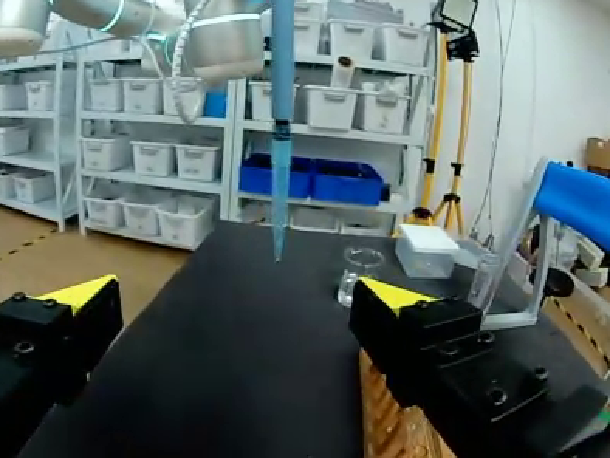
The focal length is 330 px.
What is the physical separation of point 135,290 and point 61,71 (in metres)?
1.669

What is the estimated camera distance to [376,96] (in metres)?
1.712

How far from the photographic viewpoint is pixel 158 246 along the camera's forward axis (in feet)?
7.165

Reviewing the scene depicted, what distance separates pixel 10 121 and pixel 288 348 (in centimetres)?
353.5

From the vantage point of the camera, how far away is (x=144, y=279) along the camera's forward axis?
1.783 meters

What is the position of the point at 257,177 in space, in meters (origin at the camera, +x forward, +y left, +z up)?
(1.877, 0.275, 0.303)

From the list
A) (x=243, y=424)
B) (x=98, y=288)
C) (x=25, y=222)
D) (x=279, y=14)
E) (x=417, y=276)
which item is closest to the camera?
(x=98, y=288)

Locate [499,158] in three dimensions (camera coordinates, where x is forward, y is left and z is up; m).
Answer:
(2.358, -1.664, 0.487)

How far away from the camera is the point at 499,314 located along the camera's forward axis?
470 mm

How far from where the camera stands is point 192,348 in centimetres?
37.5

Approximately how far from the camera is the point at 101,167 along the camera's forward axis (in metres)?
1.907

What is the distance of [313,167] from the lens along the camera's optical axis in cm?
219.2

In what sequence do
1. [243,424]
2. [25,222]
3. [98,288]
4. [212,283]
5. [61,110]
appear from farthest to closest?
[25,222] → [61,110] → [212,283] → [243,424] → [98,288]

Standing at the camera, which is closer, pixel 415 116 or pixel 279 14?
pixel 279 14

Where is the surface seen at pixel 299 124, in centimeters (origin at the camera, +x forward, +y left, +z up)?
(182.0, 2.2, 59.8)

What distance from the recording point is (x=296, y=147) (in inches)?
94.17

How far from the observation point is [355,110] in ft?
6.058

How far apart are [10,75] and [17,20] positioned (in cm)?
333.6

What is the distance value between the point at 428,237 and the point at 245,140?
1.701 metres

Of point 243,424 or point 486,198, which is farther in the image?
point 486,198

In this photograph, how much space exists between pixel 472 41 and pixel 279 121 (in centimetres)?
207.5

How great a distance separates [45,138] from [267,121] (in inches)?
89.15

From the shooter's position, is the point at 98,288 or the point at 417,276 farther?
the point at 417,276
